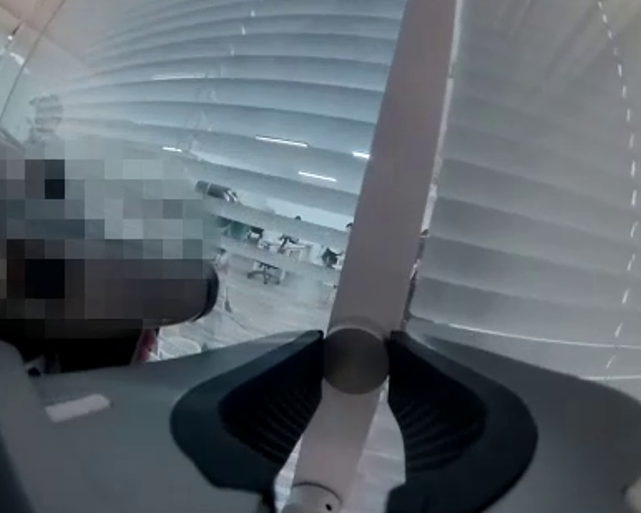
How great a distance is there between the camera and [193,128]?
192mm

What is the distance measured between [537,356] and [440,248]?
95mm

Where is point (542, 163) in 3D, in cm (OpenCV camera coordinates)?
(13.9, -5.4, 11.4)

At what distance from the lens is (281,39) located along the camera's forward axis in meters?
0.17

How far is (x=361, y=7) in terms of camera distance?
0.15 metres

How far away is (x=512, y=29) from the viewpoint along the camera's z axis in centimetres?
10.9

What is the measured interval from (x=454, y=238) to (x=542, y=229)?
0.06 meters

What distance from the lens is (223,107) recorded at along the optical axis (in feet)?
0.59

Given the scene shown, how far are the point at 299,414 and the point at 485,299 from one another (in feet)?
0.37

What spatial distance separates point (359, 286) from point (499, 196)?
0.332 ft

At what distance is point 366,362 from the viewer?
105mm

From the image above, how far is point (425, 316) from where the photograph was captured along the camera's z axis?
0.14 m

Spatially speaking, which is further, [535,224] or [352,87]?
[352,87]

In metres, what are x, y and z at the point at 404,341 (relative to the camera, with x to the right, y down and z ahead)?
(0.032, 0.034, 0.095)

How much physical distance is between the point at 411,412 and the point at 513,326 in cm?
8.8

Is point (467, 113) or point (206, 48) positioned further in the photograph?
point (206, 48)

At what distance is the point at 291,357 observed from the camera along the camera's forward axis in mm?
89

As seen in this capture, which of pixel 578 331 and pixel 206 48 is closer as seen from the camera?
pixel 578 331

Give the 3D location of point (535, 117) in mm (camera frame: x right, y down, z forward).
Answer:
(142, -88, 113)

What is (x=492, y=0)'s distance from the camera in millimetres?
109

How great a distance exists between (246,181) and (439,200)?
0.13 m
